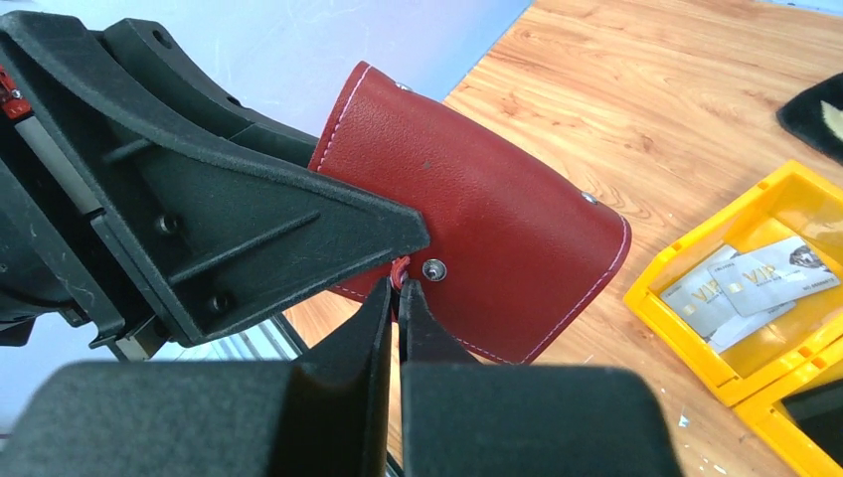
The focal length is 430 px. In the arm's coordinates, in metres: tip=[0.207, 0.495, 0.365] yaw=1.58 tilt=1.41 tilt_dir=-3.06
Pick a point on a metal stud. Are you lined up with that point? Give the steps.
Metal stud: pixel (434, 269)
Spot straight below the gripper: (400, 292)
Offset right in the picture ≈ 0.013 m
Offset up in the picture ≈ 0.006 m
Picture right, in the arm's axes = (cos(yaw), sin(yaw)) = (cos(1.58), sin(1.58)) = (-0.009, 1.000)
Picture up, in the arm's axes = (-sin(yaw), cos(yaw)) = (-1.000, -0.009)
Move = offset right × picture right + offset up × picture up = 0.013 × (-0.009, 1.000) + 0.006 × (-1.000, -0.009) = (-0.006, 0.013) m
Goal = tip + move = (0.207, 0.495) + (-0.006, 0.013) = (0.201, 0.508) m
Distance to move = √((-0.006)² + 0.013²) = 0.014 m
Lined up (within 0.02 m)? 0.014 < 0.02, so yes
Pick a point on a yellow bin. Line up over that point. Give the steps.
Yellow bin: pixel (663, 301)
Spot straight below the gripper: (400, 292)
Offset right in the picture ≈ 0.127 m
Offset up in the picture ≈ 0.086 m (as if seen from straight overhead; perspective puts the point's pixel below the landing spot)
Picture right, in the arm's axes = (cos(yaw), sin(yaw)) = (cos(1.58), sin(1.58)) = (-0.009, 1.000)
Picture up, in the arm's axes = (-sin(yaw), cos(yaw)) = (-1.000, -0.009)
Move = offset right × picture right + offset up × picture up = 0.127 × (-0.009, 1.000) + 0.086 × (-1.000, -0.009) = (-0.087, 0.126) m
Goal = tip + move = (0.207, 0.495) + (-0.087, 0.126) = (0.120, 0.621) m
Distance to move = √((-0.087)² + 0.126²) = 0.153 m
Already lined up (within 0.02 m)? 0.153 ≥ 0.02, so no
